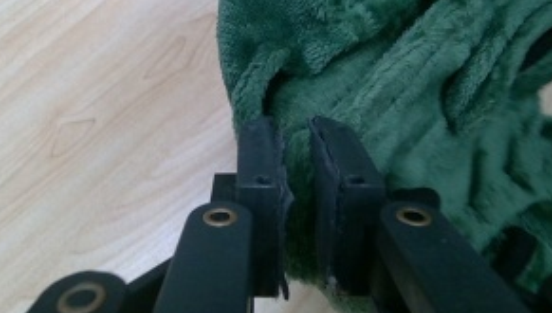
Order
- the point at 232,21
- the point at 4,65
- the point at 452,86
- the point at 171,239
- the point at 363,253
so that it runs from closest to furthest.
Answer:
the point at 363,253
the point at 232,21
the point at 452,86
the point at 171,239
the point at 4,65

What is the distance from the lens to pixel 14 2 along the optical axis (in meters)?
0.254

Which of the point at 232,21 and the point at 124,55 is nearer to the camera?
the point at 232,21

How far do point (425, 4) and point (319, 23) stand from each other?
0.131 feet

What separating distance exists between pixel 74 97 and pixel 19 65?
0.045 metres

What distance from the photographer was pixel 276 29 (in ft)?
0.344

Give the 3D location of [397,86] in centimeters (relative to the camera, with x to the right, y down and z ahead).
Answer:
(3.2, -1.8, 10.9)

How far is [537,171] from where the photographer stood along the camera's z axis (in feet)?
0.611

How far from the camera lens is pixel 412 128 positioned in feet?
0.394

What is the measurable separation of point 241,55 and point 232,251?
0.056 metres

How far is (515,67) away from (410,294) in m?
0.104

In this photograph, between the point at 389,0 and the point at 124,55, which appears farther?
the point at 124,55

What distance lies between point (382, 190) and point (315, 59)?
3.9cm

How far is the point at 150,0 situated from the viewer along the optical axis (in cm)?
25.7

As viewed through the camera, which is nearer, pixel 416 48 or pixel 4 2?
pixel 416 48

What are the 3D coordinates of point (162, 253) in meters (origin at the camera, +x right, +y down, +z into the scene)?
(-0.058, 0.049, 0.208)

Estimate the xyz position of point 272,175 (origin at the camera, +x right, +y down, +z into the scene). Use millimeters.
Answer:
(-1, 4, 80)

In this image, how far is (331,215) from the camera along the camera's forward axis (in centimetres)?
8.2

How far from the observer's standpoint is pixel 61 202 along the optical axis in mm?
214

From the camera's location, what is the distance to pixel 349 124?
0.326 ft

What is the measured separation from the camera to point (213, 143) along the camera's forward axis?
0.744 ft

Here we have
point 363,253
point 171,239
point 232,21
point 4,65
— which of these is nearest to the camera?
point 363,253

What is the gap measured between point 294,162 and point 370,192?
0.083 ft
